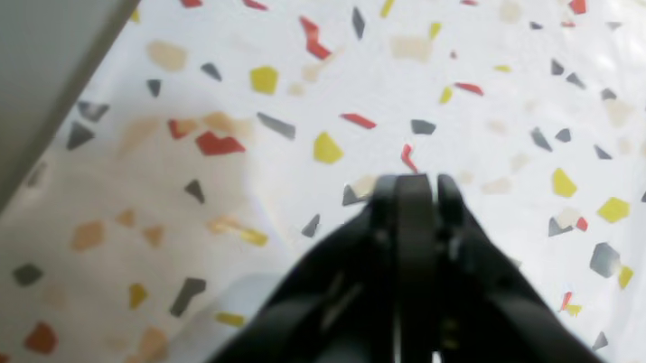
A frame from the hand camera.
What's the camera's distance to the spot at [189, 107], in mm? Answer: 202 mm
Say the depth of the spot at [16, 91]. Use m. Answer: 0.201 m
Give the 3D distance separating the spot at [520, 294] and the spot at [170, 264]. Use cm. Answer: 13.5 cm
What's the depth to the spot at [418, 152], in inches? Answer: 7.9 in
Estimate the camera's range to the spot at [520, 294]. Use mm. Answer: 77 mm
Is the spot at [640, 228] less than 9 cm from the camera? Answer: No
